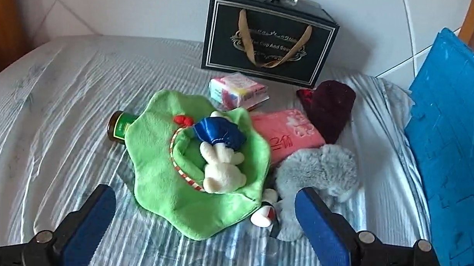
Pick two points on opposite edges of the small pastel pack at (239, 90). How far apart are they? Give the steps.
True size ≈ 11.0 cm
Endpoints: (209, 93), (267, 89)
Size in pixels = √((267 − 209)² + (93 − 89)²) = 58 px
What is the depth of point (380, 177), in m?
0.362
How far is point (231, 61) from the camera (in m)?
0.508
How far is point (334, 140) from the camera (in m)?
0.404
